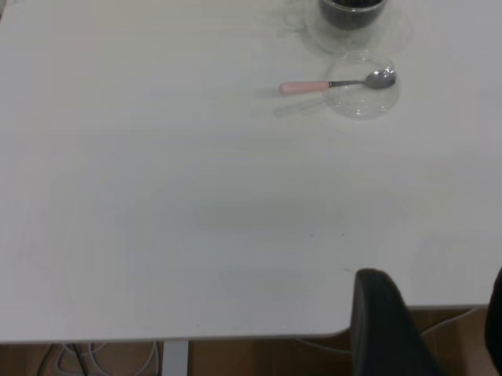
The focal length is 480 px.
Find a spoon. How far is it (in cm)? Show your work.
Pixel: (382, 78)
Edges: (281, 93), (396, 76)
Size in the image = √((396 - 281)² + (93 - 76)²) = 116 px
Real size ≈ 13.5 cm
Depth = focal length × real size / size in the image = 480 × 13.5 / 116 = 55.9 cm
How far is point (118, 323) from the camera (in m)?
0.453
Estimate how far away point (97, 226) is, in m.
0.494
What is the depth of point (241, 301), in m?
0.461
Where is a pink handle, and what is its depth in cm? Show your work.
Pixel: (288, 88)
Edges: (279, 89), (328, 85)
Size in the image = √((328 - 279)² + (89 - 85)²) = 49 px
Real size ≈ 5.8 cm
Depth = focal length × real size / size in the image = 480 × 5.8 / 49 = 56.8 cm
